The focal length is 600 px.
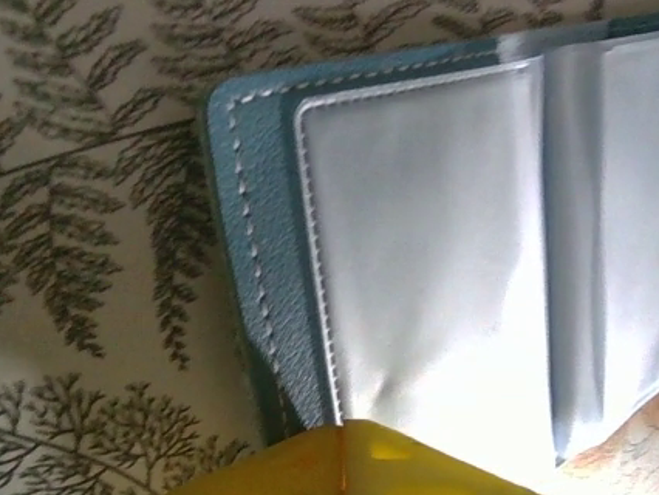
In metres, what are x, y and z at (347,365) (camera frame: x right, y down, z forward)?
(0.003, 0.021, 0.105)

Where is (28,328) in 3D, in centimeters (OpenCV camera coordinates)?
(-3.8, 1.0, 7.7)

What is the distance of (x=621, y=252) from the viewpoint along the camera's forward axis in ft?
0.474

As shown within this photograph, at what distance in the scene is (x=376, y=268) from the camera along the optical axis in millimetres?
106

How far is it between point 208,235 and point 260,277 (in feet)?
0.035

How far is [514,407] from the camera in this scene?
13.4 centimetres

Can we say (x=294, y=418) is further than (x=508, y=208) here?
No

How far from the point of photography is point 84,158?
77 mm

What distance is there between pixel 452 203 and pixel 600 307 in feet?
0.181

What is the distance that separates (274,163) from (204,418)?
0.041 metres

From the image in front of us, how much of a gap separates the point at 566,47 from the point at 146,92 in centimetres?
8.8

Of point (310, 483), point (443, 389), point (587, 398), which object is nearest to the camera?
point (310, 483)

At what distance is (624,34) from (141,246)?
0.376 feet

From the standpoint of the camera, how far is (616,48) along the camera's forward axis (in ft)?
0.433

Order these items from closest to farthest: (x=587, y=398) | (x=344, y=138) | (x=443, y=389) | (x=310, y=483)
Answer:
1. (x=310, y=483)
2. (x=344, y=138)
3. (x=443, y=389)
4. (x=587, y=398)

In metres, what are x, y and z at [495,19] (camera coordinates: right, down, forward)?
(0.032, -0.045, 0.116)

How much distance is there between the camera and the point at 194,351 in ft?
0.298

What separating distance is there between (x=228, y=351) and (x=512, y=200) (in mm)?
66

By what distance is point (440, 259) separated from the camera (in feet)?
0.376

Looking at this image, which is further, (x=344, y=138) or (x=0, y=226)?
(x=344, y=138)

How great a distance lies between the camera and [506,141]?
0.119 metres

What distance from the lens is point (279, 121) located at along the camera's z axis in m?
0.090

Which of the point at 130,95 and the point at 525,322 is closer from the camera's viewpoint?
the point at 130,95
